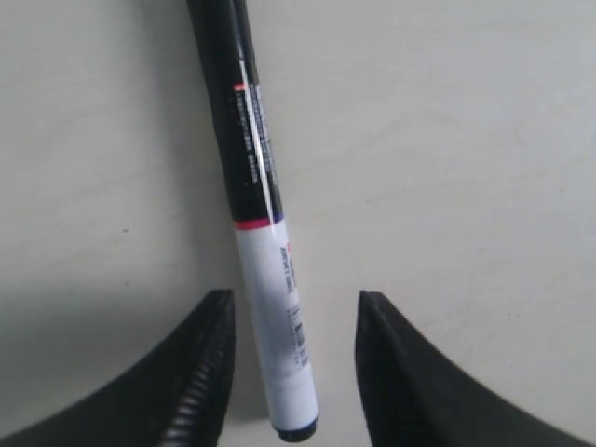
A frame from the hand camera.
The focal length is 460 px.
Along the viewing direction, how far away is the slim white-and-black marker located at x=265, y=280 in inches? No need to be exact. Spell it out.
Five inches.

Looking down from my wrist, is the slim white-and-black marker located at x=265, y=280 off to my left? (Y/N)
Y.

